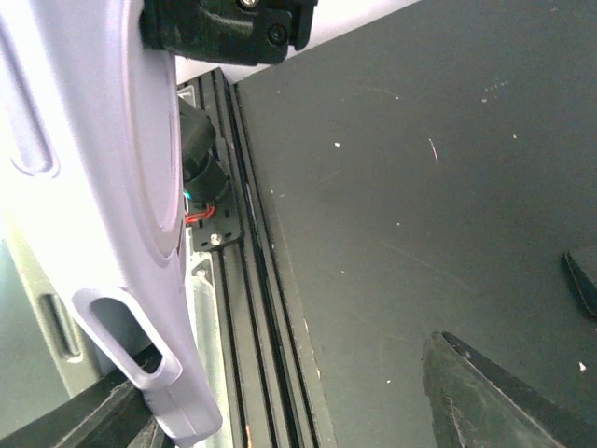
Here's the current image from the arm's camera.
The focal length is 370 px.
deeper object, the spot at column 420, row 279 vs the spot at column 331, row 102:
the spot at column 331, row 102
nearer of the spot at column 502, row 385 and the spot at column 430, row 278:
the spot at column 502, row 385
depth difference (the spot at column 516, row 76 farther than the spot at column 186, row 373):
0.407 m
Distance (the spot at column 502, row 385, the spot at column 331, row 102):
0.550 m
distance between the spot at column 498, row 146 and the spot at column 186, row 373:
0.469 m
